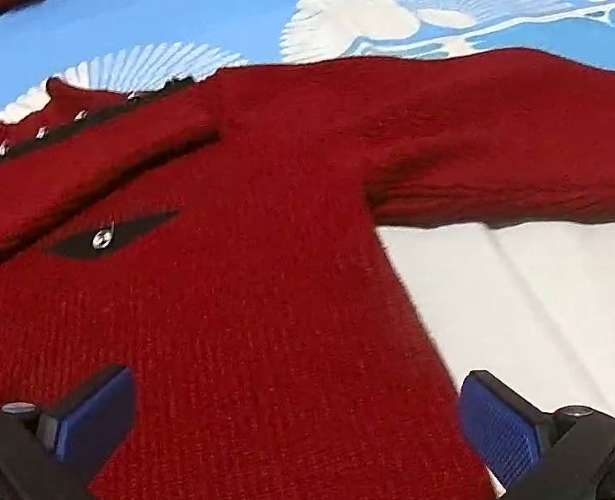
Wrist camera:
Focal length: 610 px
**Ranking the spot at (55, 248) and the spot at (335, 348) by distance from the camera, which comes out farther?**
the spot at (55, 248)

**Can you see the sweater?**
yes

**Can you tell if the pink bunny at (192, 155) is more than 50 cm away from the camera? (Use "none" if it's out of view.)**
none

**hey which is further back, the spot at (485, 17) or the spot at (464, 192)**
the spot at (485, 17)

